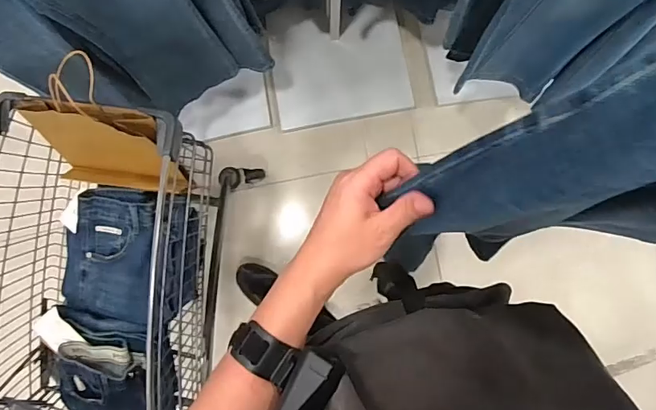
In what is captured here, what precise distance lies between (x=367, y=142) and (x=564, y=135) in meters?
1.26

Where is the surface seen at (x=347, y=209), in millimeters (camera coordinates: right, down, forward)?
(15, 3, 385)

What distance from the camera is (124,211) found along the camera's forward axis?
86.2cm

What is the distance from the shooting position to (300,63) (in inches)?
58.01

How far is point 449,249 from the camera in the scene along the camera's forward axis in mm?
1443

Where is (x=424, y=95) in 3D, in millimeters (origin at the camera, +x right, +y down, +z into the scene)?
(297, -344, 1501)

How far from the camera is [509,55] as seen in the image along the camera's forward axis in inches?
38.75

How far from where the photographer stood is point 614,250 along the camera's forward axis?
1.47m

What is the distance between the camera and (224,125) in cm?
145.2

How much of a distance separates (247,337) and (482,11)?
2.717 feet

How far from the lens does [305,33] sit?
1.47 metres

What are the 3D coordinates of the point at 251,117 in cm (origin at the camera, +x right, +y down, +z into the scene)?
(-23.6, -26.2, 146.9)

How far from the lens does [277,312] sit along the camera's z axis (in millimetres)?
386

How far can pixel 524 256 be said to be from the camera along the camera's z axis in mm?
1454
